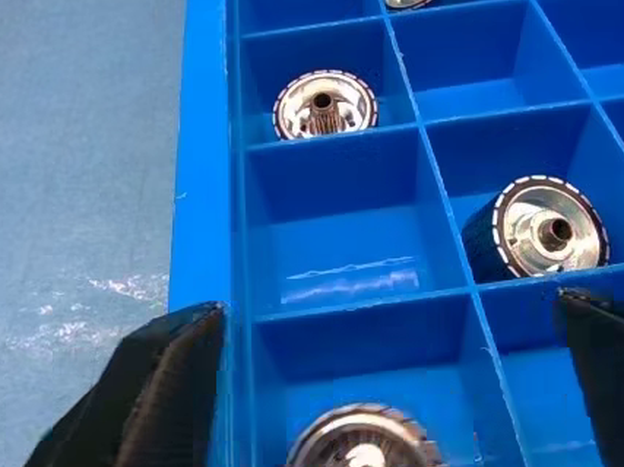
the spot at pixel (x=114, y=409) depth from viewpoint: 7 cm
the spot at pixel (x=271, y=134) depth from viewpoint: 20 cm
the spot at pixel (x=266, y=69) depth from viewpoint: 21 cm
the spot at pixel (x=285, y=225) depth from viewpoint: 19 cm
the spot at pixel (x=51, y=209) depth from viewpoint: 21 cm
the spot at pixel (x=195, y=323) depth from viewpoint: 9 cm
